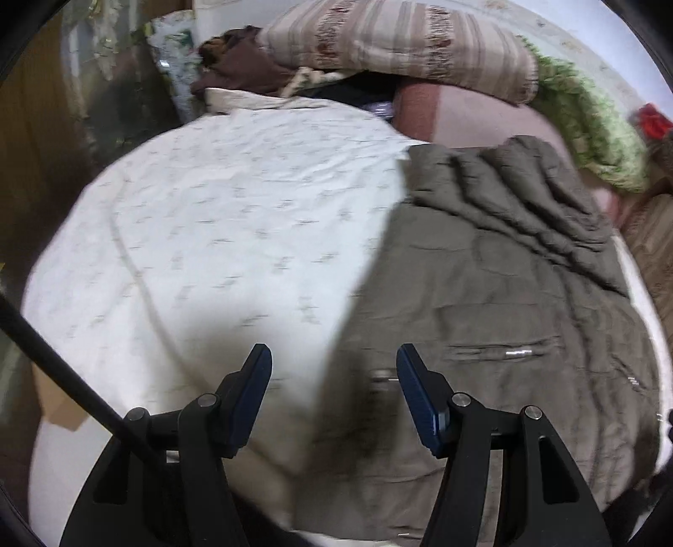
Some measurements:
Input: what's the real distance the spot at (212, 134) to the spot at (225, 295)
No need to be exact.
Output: 18 inches
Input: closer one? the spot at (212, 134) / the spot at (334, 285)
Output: the spot at (334, 285)
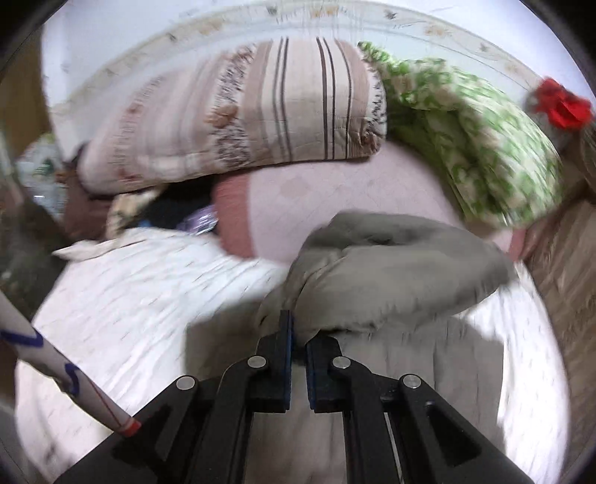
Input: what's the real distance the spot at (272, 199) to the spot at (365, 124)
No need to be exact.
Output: 8 inches
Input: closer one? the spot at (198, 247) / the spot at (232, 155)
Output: the spot at (232, 155)
